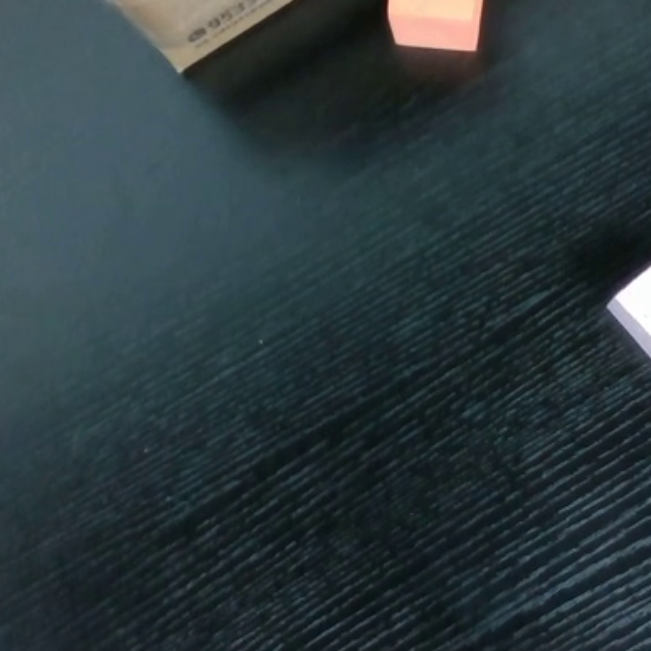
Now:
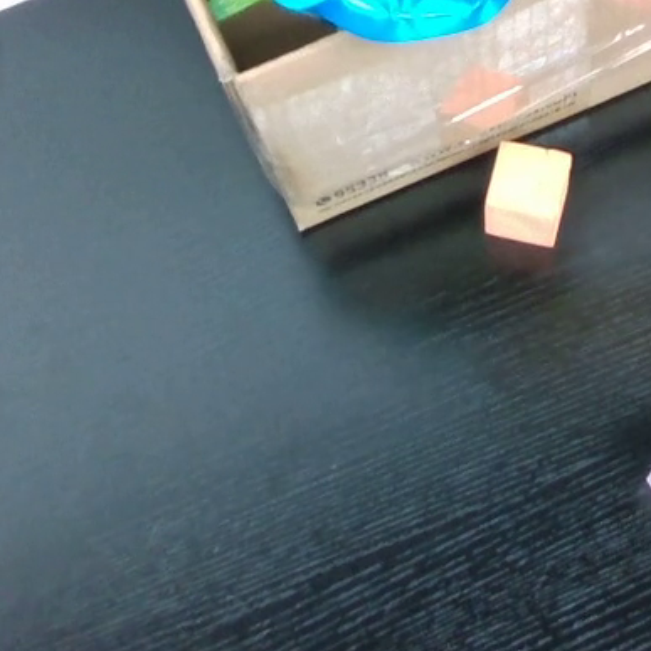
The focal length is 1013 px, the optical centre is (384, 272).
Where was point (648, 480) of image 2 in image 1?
[608, 307]
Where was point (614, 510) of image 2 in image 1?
[575, 345]
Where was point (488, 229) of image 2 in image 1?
[398, 40]
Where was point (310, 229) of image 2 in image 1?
[190, 70]
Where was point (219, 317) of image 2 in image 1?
[104, 189]
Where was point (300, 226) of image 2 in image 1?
[178, 69]
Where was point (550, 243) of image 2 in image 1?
[472, 46]
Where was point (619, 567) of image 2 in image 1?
[586, 406]
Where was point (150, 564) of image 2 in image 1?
[77, 475]
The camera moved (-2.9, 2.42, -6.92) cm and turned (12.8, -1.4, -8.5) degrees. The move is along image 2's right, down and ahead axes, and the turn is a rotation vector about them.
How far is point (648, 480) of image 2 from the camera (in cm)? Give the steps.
In image 1: (608, 307)
Lens distortion: small
Corrected for the turn = (608, 307) rotated by (-12.8, 1.4, 8.5) degrees = (618, 576)
Shift in y = 576 - 480 = 96 px
Pixels from centre = 576 - 272 = 304 px
Depth = (focal length * move down - pixels from centre * move ahead) / shift = (1013 * 2.42 - 304 * (-6.92)) / 96 = (2451.46 - (-2103.68)) / 96 = 4555.14 / 96 = 47.4 cm
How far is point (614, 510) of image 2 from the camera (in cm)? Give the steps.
In image 1: (575, 345)
Lens distortion: small
Corrected for the turn = (575, 345) rotated by (-12.8, 1.4, 8.5) degrees = (579, 612)
Shift in y = 612 - 510 = 102 px
Pixels from centre = 612 - 272 = 340 px
Depth = (focal length * move down - pixels from centre * move ahead) / shift = (1013 * 2.42 - 340 * (-6.92)) / 102 = (2451.46 - (-2352.8)) / 102 = 4804.26 / 102 = 47.1 cm
